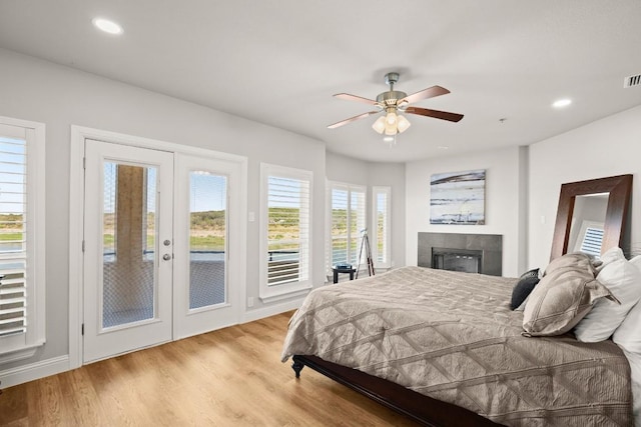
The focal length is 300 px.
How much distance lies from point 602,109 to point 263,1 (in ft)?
12.6

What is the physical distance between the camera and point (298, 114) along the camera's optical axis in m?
3.70

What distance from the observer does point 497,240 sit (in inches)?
207

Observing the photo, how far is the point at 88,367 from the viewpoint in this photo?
2662 mm

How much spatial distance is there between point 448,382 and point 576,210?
359cm

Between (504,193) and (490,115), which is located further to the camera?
(504,193)

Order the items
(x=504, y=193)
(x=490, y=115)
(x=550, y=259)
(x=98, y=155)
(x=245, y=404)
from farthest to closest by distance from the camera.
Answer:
(x=504, y=193), (x=550, y=259), (x=490, y=115), (x=98, y=155), (x=245, y=404)

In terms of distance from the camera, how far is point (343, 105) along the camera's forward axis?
11.1ft

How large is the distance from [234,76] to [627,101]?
398 cm

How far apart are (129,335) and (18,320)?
2.82 ft

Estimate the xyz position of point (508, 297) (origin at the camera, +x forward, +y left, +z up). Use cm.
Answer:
(251, -155, -70)

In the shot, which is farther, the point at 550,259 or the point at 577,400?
the point at 550,259

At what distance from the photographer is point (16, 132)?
239 cm

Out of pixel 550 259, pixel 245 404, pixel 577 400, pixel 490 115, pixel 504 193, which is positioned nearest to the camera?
pixel 577 400

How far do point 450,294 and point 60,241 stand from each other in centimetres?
335

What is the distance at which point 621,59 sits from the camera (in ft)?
7.73

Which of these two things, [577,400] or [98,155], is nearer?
[577,400]

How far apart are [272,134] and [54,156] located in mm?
2376

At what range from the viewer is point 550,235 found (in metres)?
4.50

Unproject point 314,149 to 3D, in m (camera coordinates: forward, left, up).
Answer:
(4.81, 0.09, 1.01)

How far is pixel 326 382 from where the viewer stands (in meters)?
2.49

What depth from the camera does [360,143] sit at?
16.6 feet

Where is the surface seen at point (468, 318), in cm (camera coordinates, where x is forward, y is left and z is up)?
(190, -93, -66)
